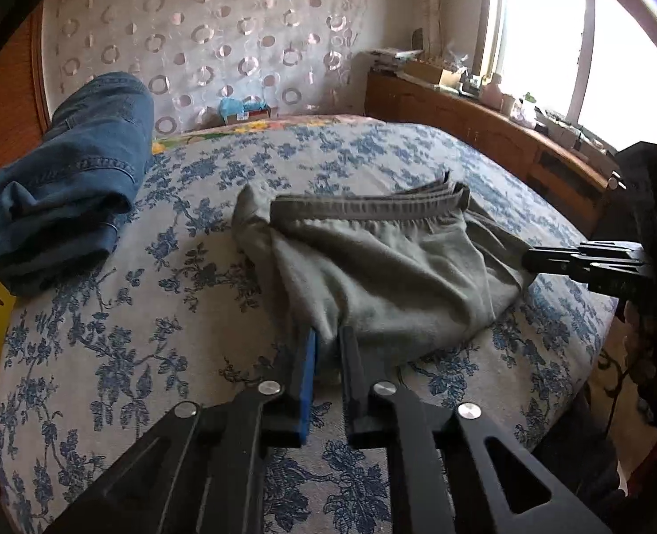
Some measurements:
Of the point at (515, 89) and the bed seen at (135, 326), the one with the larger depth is the point at (515, 89).
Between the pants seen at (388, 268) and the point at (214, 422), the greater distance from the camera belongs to the pants seen at (388, 268).
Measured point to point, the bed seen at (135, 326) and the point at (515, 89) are 78.3 inches apart.
